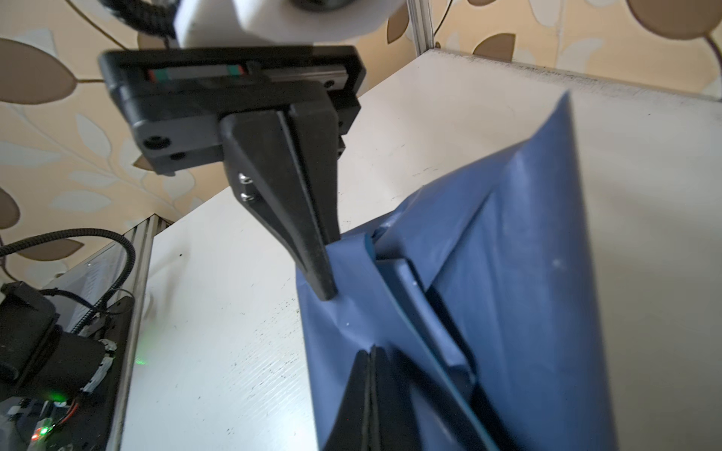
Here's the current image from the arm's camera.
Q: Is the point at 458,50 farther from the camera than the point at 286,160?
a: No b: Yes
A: b
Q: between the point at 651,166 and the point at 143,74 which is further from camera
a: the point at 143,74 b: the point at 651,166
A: b
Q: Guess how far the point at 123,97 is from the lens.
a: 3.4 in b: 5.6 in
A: a
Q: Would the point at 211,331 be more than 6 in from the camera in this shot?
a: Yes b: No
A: a
